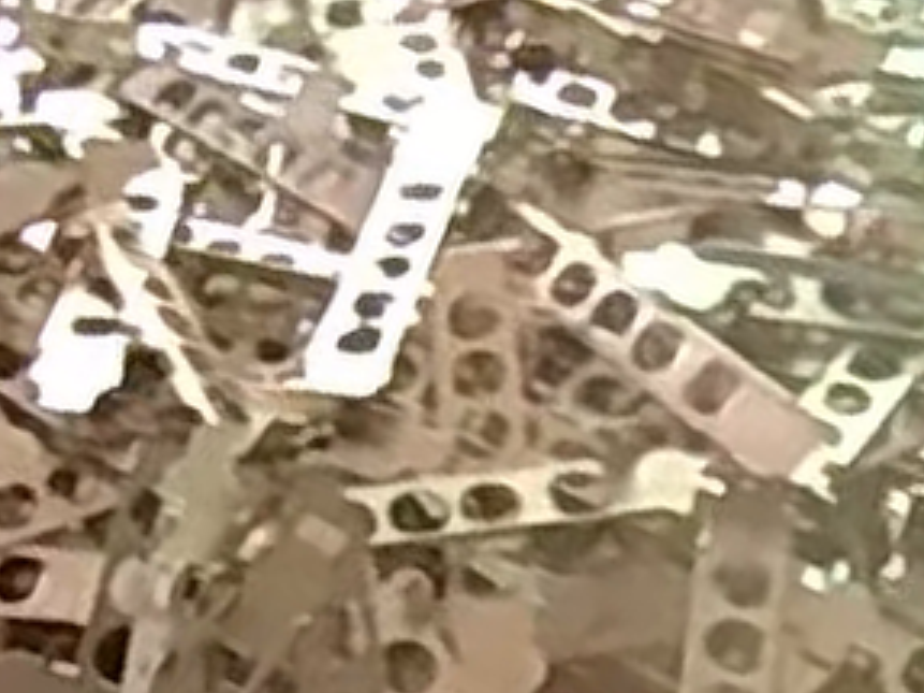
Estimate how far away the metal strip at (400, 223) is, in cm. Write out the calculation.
Opposite edges: (464, 85), (337, 400)
True size: about 8.4 cm
Apparent size = sqrt((464 - 337)^2 + (400 - 85)^2) = 340 px
Focal length: about 2230 px
Distance = focal length * true size / apparent size = 2230 * 8.4 / 340 = 55.1 cm
